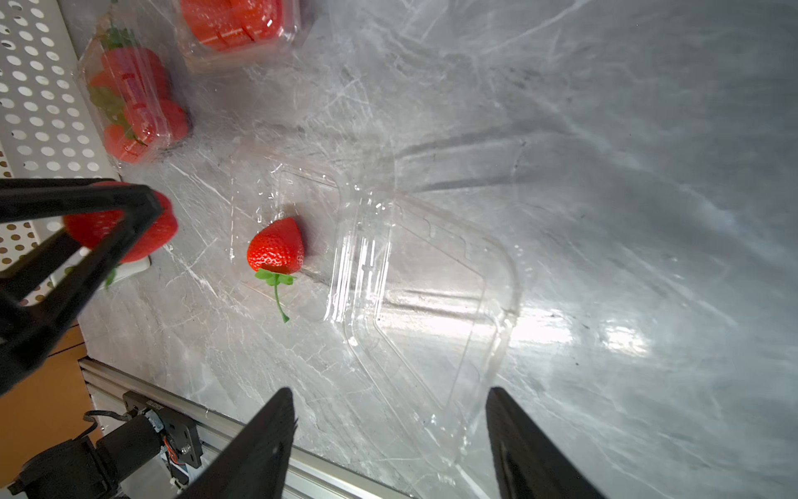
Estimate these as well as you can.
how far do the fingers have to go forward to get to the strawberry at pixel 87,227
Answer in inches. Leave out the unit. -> 2.4
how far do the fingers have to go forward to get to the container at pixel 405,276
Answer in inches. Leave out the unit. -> 3.8
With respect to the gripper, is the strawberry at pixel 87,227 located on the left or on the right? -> left
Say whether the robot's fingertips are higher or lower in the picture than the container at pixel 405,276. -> lower
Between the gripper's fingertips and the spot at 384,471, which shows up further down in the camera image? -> the spot at 384,471
